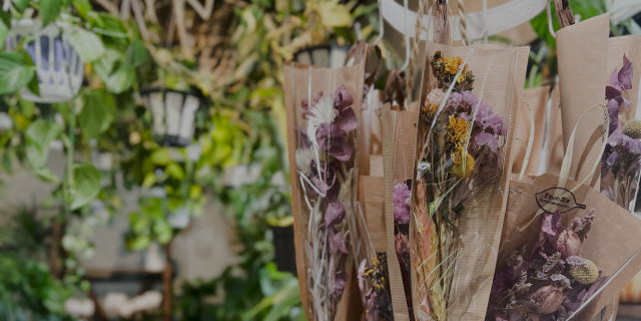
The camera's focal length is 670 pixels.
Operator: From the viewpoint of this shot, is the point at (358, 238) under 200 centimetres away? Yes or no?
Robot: Yes
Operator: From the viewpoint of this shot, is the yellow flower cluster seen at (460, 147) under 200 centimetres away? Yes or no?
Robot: Yes
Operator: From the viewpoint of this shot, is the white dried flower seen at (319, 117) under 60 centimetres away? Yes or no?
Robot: No
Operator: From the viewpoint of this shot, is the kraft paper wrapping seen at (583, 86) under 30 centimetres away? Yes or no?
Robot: No
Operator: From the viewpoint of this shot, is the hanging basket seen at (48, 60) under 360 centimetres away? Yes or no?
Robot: Yes
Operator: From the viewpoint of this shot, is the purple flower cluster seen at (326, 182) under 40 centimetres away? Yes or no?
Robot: No
